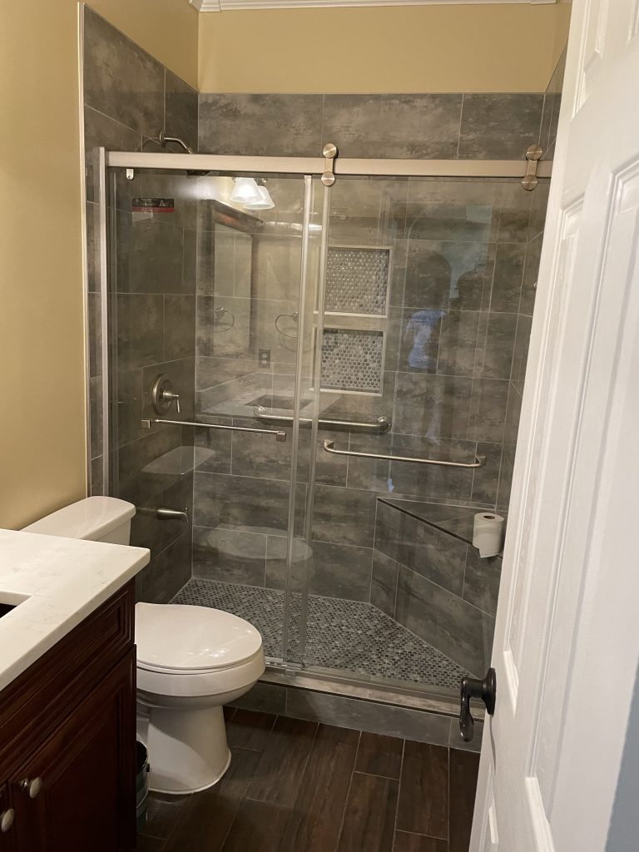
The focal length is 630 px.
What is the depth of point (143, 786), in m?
1.821
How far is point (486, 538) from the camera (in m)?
2.410
